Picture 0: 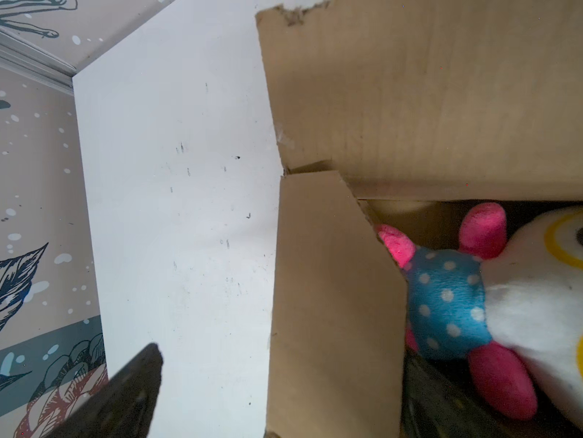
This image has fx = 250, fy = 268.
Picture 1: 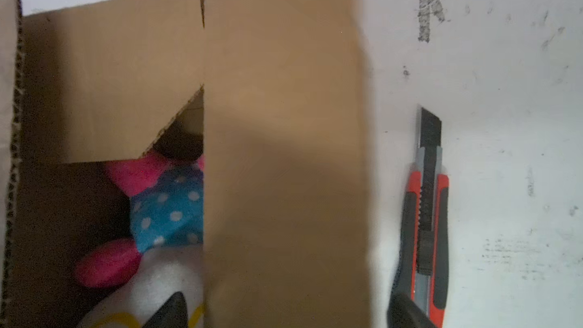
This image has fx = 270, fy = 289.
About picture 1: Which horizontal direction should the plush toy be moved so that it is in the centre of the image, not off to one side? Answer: right
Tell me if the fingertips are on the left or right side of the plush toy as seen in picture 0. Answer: left
